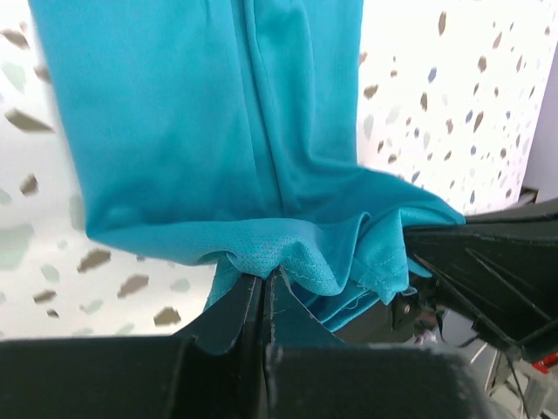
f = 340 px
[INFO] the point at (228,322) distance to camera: 0.082 meters
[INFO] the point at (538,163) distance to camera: 0.577 meters
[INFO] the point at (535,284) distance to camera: 0.165 meters
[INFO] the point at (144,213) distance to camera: 0.199 meters
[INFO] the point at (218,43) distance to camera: 0.193 meters
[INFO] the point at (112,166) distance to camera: 0.182 meters
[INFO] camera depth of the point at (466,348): 0.614 meters
